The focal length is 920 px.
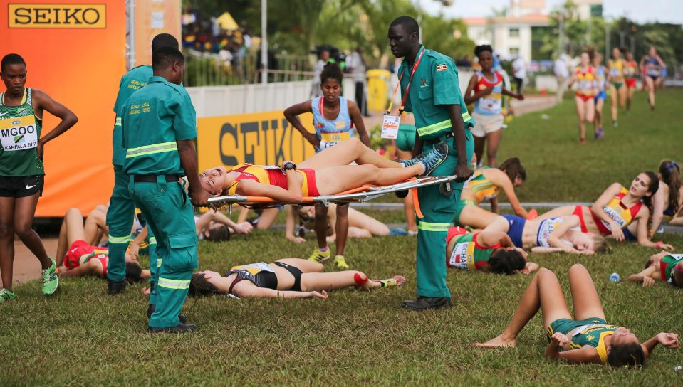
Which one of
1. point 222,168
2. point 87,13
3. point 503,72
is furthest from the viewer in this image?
point 503,72

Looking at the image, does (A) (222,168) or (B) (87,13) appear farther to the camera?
(B) (87,13)

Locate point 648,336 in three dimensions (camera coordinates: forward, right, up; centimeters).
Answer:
(650, 216, -100)

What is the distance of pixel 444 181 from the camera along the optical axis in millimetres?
7082

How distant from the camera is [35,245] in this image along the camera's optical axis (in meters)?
7.88

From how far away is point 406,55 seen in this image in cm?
726

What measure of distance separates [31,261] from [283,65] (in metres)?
19.1

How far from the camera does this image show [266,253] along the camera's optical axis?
9.82 m

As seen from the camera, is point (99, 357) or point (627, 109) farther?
point (627, 109)

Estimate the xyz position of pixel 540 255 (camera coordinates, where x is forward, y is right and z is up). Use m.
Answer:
(9.63, 2.08, -0.65)

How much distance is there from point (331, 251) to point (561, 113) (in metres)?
26.4

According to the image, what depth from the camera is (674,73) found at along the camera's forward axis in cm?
7081

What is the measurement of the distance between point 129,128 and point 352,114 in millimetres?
3531

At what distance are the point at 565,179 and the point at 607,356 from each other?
10.3 m

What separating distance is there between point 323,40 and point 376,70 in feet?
18.7

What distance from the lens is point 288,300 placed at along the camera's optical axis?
24.9 feet

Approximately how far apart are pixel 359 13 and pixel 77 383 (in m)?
39.8

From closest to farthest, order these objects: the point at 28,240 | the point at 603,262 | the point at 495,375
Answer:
1. the point at 495,375
2. the point at 28,240
3. the point at 603,262

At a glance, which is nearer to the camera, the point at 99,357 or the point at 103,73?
the point at 99,357

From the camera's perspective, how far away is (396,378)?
552 centimetres

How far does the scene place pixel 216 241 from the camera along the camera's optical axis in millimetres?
10594

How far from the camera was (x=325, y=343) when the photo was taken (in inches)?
247

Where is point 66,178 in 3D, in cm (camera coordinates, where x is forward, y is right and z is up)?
(1129, -336, 18)
